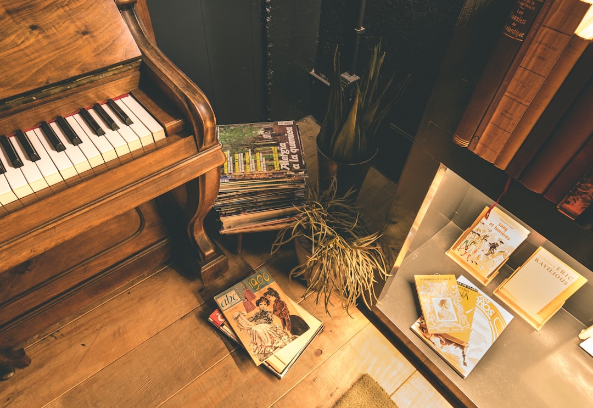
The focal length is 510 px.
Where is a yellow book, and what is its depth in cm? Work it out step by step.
Pixel: (468, 311)
Edge pixels: (458, 343), (469, 286)
Apparent size = √((469 − 458)² + (343 − 286)²) = 58 px
True size ≈ 18.0 cm
Distance = focal length × true size ÷ apparent size = 510 × 18.0 ÷ 58 = 158.3 cm
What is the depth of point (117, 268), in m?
1.607
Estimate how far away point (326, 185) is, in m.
1.745
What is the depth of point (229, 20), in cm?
170.2
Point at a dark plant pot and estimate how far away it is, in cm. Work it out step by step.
Pixel: (341, 173)
Edge pixels: (317, 169), (365, 177)
Apparent size = √((365 − 317)² + (177 − 169)²) = 49 px
True size ≈ 16.2 cm
Distance = focal length × true size ÷ apparent size = 510 × 16.2 ÷ 49 = 168.6 cm
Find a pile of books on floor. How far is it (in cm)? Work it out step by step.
Pixel: (265, 321)
Edge pixels: (224, 290), (303, 351)
Apparent size = √((303 − 224)² + (351 − 290)²) = 100 px
True size ≈ 30.5 cm
Distance = focal length × true size ÷ apparent size = 510 × 30.5 ÷ 100 = 155.6 cm
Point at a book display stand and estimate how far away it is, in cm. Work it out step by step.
Pixel: (540, 287)
Edge pixels: (508, 305), (571, 268)
Apparent size = √((571 − 508)² + (305 − 268)²) = 73 px
True size ≈ 21.7 cm
Distance = focal length × true size ÷ apparent size = 510 × 21.7 ÷ 73 = 151.6 cm
